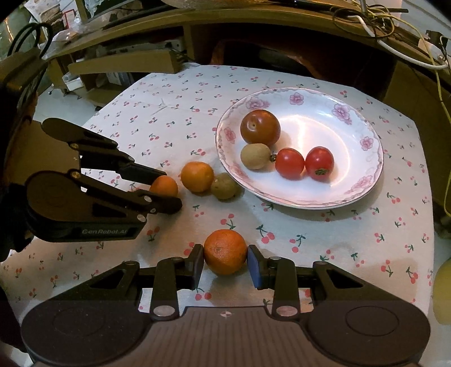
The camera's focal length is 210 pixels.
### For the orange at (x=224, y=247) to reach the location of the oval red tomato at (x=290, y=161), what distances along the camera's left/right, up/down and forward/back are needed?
right 6.1 centimetres / up 6.7 centimetres / forward 5.4 centimetres

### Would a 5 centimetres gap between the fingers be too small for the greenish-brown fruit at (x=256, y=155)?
no

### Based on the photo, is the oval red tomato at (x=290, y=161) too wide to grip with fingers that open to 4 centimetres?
no

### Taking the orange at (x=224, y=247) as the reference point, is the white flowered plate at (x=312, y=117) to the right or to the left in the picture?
right

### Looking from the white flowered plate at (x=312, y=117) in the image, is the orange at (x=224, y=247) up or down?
down

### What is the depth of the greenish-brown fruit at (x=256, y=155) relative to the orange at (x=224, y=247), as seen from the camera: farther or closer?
farther

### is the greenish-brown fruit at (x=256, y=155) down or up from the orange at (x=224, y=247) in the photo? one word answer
up

